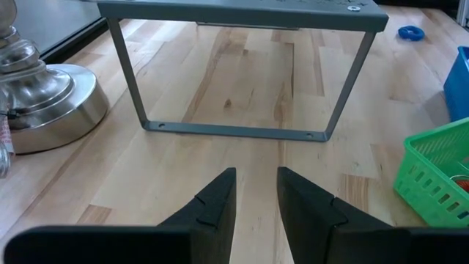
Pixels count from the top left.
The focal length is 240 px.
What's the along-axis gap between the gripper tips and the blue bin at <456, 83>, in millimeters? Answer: 210 millimeters
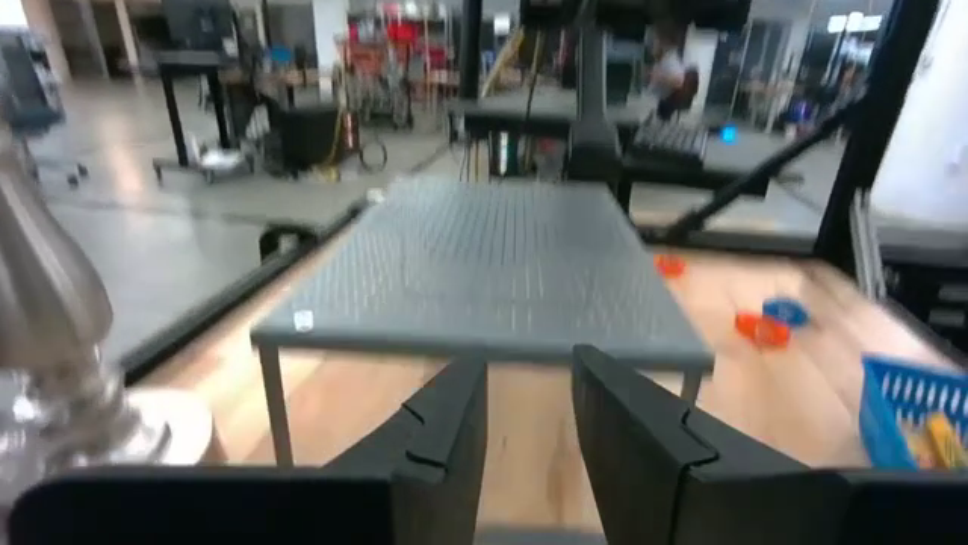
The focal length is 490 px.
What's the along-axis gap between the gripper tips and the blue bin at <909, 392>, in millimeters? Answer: 214 millimeters
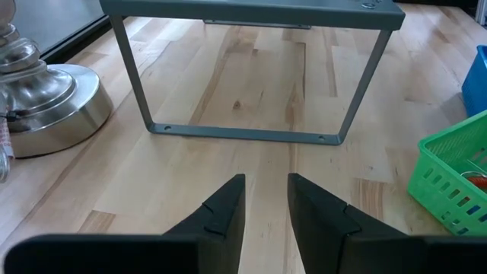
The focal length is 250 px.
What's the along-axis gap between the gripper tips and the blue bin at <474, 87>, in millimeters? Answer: 210 millimeters
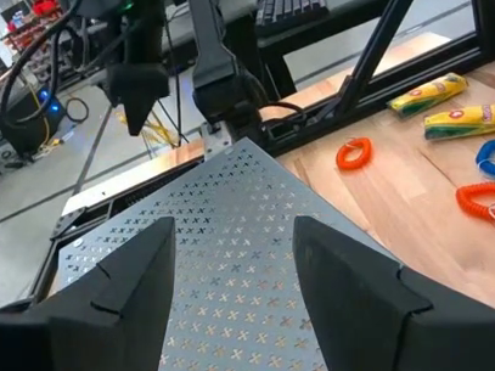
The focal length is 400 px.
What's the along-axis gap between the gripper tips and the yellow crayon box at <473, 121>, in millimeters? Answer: 326 millimeters
